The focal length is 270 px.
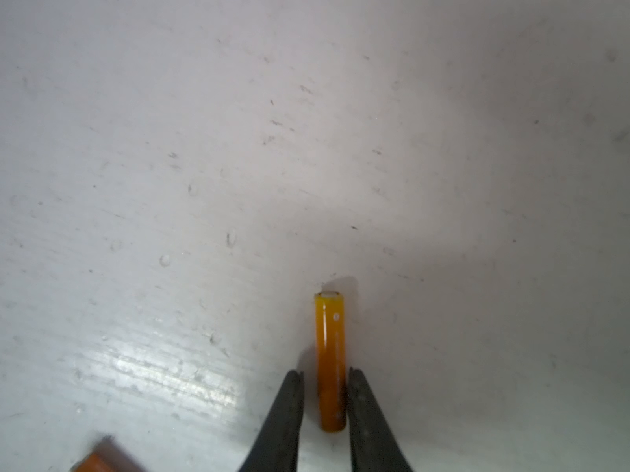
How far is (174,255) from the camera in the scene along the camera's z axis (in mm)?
94

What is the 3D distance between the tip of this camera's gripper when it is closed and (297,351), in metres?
0.014

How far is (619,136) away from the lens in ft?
0.312

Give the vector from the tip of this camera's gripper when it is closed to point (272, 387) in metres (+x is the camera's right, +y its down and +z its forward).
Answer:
(-0.018, 0.003, 0.003)

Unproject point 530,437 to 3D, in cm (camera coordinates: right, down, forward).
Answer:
(8.3, 7.3, 10.0)

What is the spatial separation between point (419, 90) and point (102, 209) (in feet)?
0.383

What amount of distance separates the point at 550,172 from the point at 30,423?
20.3 cm

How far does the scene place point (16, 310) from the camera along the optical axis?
94 millimetres

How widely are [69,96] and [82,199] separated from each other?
0.032 m

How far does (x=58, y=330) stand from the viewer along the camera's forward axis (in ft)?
0.310

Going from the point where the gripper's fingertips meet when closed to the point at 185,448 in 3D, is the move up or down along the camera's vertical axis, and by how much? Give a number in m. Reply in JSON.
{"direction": "down", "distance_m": 0.022}

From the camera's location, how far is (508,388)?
99 millimetres

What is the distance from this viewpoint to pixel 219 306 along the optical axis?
9.6cm

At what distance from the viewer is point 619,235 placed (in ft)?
0.316

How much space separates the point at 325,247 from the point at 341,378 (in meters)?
0.043

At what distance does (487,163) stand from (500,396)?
8.3 centimetres

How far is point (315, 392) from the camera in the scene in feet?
0.324

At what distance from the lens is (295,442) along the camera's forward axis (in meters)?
0.073

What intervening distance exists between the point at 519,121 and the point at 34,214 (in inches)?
6.80

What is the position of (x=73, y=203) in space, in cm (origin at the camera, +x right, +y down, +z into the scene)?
(-8.1, -1.0, 9.2)

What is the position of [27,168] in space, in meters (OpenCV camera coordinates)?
(-0.095, -0.021, 0.092)

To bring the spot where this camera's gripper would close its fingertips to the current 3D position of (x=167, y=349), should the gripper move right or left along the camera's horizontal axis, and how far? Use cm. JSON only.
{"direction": "left", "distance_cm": 5.4}
